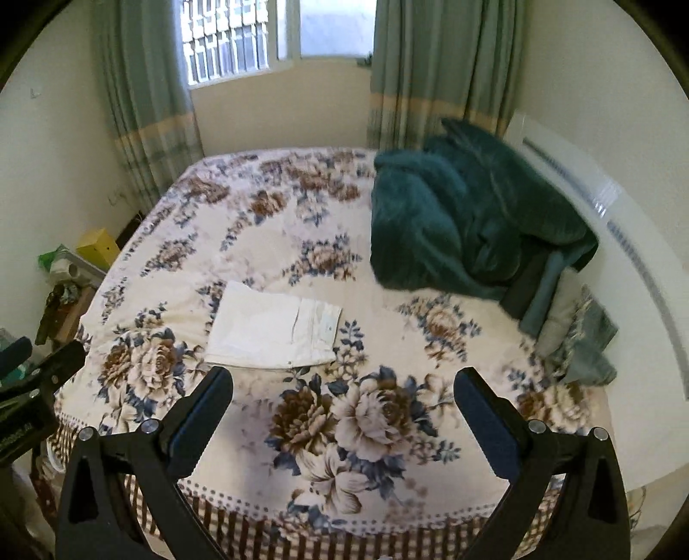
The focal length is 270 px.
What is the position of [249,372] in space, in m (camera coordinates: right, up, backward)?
(-0.192, -0.167, -0.506)

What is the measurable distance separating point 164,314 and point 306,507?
55.0cm

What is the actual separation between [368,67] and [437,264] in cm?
116.7

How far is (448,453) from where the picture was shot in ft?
1.362

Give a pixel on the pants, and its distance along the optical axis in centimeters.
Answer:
[273, 327], 57.8 centimeters

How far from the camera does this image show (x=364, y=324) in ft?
1.967

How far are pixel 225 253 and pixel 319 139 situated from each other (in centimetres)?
101.1

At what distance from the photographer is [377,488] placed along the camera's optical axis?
1.236ft

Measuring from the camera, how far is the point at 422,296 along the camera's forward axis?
655mm

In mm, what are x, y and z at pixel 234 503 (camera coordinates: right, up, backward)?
(-194, -379, -330)

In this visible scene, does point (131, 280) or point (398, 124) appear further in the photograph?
point (398, 124)

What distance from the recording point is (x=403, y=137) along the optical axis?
4.127 ft

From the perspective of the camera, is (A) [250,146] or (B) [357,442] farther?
(A) [250,146]

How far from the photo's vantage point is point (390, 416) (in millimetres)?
470

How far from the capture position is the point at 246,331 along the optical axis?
56.5cm

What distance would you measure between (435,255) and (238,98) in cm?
138.8

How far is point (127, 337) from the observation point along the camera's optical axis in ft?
1.679

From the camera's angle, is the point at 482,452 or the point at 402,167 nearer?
the point at 482,452
